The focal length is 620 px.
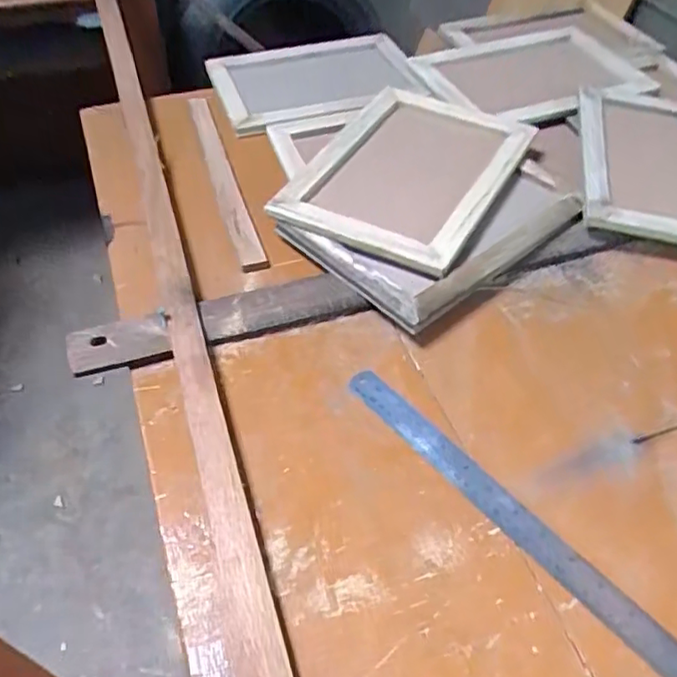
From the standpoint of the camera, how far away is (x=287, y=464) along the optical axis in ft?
1.65

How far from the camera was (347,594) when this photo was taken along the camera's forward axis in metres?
0.44

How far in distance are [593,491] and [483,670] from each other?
0.542ft

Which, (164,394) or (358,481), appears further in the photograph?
(164,394)

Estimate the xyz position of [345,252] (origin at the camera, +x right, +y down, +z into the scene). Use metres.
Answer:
(0.007, -0.088, 0.636)

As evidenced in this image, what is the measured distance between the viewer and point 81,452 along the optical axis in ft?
4.40

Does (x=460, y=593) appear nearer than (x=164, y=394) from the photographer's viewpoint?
Yes

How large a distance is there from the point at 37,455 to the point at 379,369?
108.0 centimetres

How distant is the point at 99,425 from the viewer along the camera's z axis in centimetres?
147.2

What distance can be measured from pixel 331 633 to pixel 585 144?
1.935 feet

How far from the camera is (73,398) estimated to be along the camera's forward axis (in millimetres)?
1501

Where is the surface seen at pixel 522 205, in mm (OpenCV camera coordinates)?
(204, -147, 688)

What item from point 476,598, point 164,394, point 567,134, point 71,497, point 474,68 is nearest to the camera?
point 476,598

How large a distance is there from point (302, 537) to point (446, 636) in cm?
12.2

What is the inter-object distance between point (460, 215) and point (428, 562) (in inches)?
14.15

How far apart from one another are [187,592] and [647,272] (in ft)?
1.78

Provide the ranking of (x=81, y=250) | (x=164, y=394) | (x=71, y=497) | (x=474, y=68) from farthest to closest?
(x=81, y=250) → (x=71, y=497) → (x=474, y=68) → (x=164, y=394)

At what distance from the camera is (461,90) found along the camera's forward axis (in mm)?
906

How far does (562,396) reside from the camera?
548 millimetres

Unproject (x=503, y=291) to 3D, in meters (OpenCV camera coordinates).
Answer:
(0.166, -0.048, 0.626)

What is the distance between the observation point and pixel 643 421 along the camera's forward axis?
0.54m

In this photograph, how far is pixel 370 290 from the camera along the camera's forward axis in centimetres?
60.8
